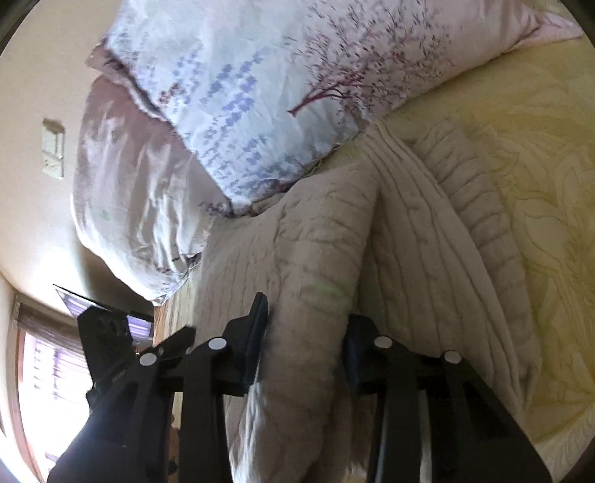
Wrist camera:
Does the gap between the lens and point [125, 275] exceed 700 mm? No
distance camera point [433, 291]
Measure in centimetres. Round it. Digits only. 10
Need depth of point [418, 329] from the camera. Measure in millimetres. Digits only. 95
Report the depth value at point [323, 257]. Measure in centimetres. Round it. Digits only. 11
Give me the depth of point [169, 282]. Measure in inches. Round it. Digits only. 18
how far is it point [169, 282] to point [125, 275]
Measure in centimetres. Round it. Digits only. 12
